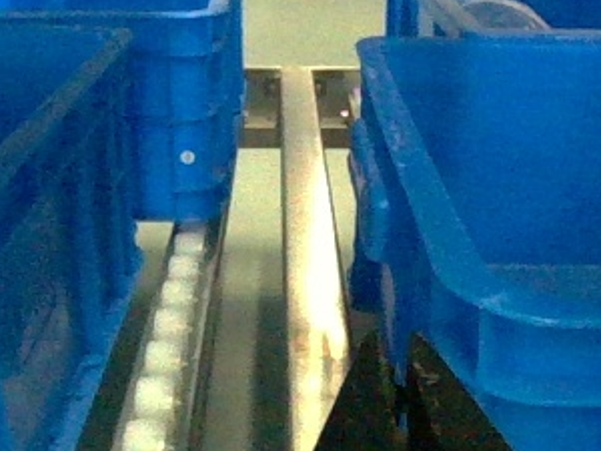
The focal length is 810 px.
(1) Which is the more faraway one, the spot at (117, 99) or the shelf at pixel (313, 229)?
Solution: shelf at pixel (313, 229)
(2) As seen in the photo, which lies farther from the camera: the spot at (583, 383) or the spot at (425, 191)?
Solution: spot at (425, 191)
(3) I'd like the distance from the camera to the spot at (315, 327). I need it in mm. No need to be exact.
Solution: 513
(4) Who's closer to the camera, the spot at (177, 449) or the spot at (303, 237)?
Solution: spot at (177, 449)
(5) distance from the spot at (583, 383) to the shelf at pixel (313, 229)? I need it in mm. No need to be exact.
Solution: 410
(6) Tell me how far into the scene the spot at (509, 425) sits, measured from the camera. I need it in mm. No need to be exact.
Solution: 227
(7) Say how far the spot at (177, 449) is from the spot at (425, 191). I need it in mm. No need to be exact.
Solution: 216
(8) How distant is the spot at (117, 99) from the spot at (509, 425)? I need it in mm. No need to be exact.
Solution: 331
